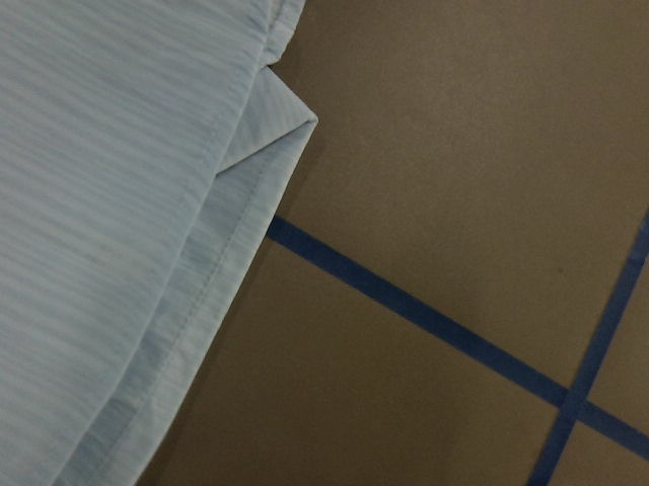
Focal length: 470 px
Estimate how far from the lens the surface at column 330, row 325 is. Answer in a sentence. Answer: It's roughly 192 mm from the lens.
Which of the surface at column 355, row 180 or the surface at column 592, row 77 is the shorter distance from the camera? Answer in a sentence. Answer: That would be the surface at column 355, row 180.
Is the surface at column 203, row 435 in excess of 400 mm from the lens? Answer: no
